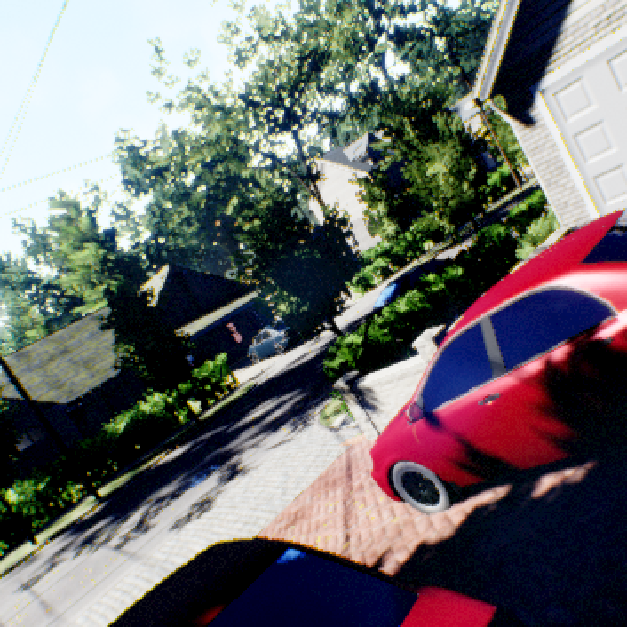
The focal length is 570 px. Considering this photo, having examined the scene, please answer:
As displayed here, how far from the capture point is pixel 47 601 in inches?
529

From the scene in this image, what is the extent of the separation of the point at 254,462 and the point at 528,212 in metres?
10.8

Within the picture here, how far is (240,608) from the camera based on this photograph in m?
2.54

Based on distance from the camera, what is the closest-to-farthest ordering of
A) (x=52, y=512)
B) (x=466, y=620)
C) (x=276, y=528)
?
(x=466, y=620) → (x=276, y=528) → (x=52, y=512)

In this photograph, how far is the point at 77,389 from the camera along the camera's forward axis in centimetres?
3398

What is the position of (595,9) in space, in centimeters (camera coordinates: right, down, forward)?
(503, -534, 997)

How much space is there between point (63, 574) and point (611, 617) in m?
15.2

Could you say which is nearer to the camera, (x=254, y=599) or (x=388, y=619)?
(x=388, y=619)

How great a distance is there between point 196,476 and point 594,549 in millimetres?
14256

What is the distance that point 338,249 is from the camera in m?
15.9

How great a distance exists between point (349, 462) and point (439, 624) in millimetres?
8647

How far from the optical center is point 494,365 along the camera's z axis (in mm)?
4660

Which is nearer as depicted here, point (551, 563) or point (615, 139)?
point (551, 563)

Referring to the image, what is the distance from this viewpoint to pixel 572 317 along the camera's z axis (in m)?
4.04

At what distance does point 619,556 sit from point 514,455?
1.49 m

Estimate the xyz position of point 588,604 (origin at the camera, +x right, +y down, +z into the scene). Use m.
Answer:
(1.64, 1.73, 3.17)

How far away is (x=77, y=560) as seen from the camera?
1531cm

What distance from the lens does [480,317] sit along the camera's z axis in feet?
15.6

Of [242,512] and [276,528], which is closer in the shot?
[276,528]

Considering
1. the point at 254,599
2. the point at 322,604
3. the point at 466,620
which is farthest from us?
the point at 254,599

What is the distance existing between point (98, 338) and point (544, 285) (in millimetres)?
37232

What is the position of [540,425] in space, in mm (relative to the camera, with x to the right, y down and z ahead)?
(1859, 921, 4452)

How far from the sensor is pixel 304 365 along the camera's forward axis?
2374cm
